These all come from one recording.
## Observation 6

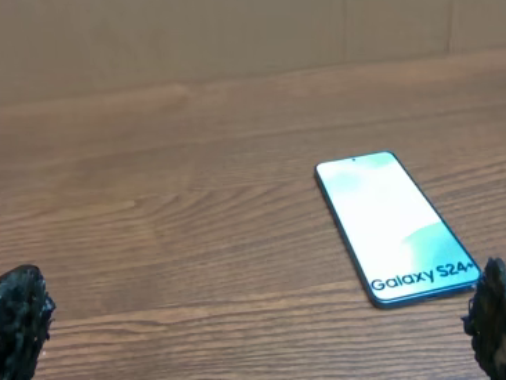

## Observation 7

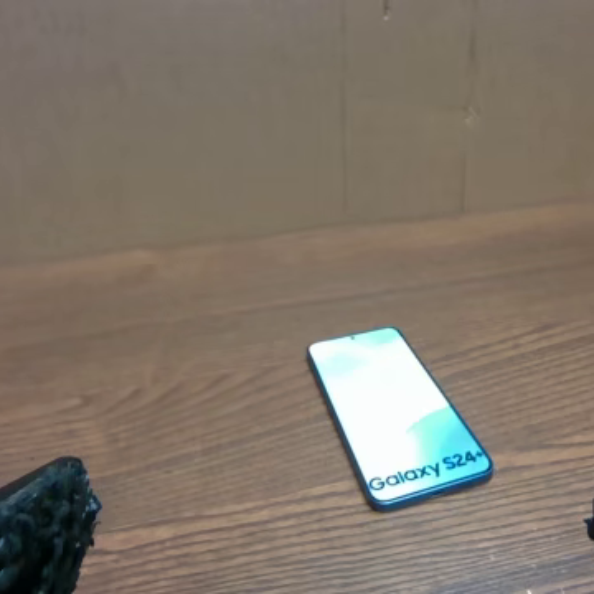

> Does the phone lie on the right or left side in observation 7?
Right
